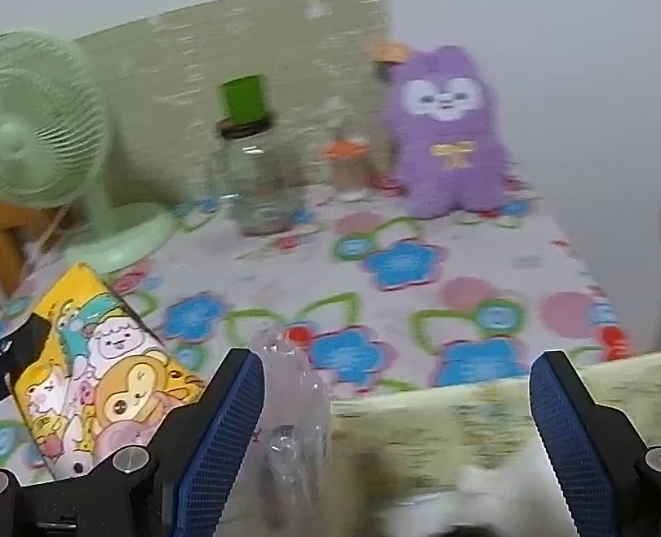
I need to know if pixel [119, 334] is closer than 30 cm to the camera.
yes
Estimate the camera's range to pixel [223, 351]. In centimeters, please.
That's 44.3 cm.
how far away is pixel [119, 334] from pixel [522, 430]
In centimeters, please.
Roughly 20.0 cm in a straight line.
